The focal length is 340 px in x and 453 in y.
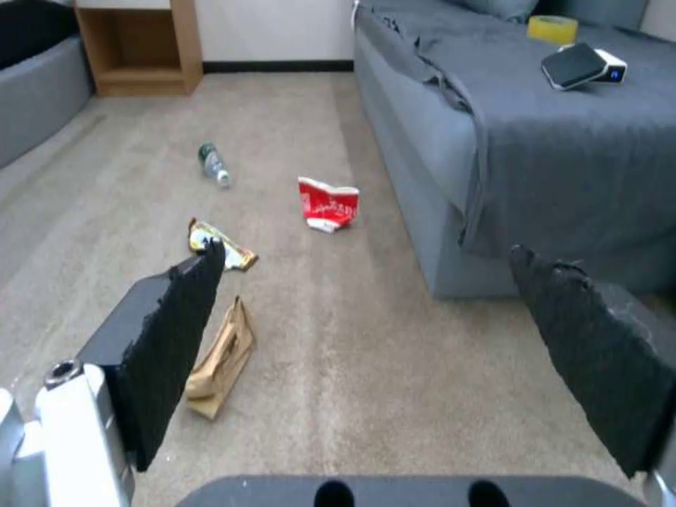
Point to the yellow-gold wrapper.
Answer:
[229, 246]

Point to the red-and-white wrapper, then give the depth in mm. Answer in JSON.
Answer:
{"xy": [327, 205], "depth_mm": 872}

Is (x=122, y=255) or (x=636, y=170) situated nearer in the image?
(x=636, y=170)

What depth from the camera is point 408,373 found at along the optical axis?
594mm

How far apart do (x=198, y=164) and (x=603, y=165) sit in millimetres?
1056

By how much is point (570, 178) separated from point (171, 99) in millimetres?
1579

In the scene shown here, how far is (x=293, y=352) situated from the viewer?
619 mm

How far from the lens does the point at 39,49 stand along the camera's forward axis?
4.139 feet

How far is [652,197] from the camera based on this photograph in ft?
1.844

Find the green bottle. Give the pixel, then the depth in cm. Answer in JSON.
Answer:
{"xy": [213, 163], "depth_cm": 102.5}

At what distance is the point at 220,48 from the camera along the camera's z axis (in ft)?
5.943

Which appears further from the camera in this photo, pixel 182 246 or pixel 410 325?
pixel 182 246

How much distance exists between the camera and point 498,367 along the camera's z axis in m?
0.606

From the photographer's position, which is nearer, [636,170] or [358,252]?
[636,170]

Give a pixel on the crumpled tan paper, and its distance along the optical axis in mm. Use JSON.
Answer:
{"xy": [222, 356], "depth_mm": 526}

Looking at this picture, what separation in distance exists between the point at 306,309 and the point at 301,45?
1494 mm

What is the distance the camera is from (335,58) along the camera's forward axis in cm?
189.6

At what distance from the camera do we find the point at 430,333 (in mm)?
655

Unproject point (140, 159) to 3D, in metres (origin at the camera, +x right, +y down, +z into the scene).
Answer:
(-0.663, -0.240, 1.135)

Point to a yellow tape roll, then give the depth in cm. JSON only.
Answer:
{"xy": [552, 28], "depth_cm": 88.4}

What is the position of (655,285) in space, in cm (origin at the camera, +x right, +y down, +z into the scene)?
(62.8, 4.5, 67.9)

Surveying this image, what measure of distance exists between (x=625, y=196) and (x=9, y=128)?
1621mm

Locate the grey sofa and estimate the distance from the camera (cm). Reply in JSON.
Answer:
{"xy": [549, 161], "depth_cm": 51.9}
